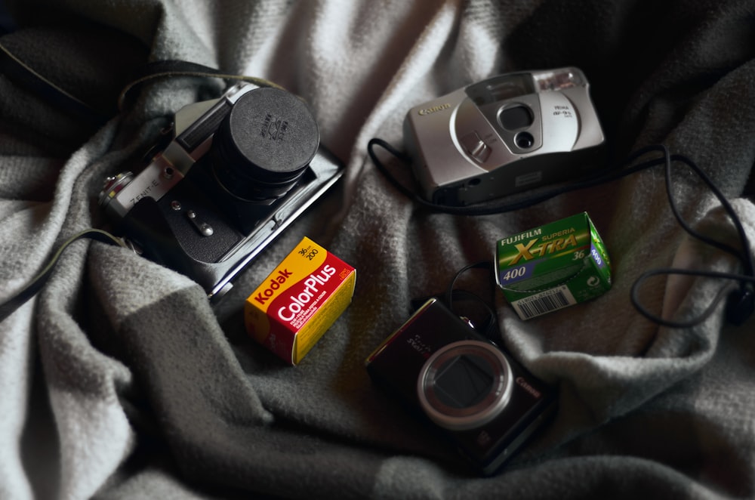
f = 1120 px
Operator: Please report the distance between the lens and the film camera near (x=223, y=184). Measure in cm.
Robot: 57.6cm.
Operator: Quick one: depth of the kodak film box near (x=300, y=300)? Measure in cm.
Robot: 55.9cm.
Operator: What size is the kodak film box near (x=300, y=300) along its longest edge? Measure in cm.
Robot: 5.8cm.
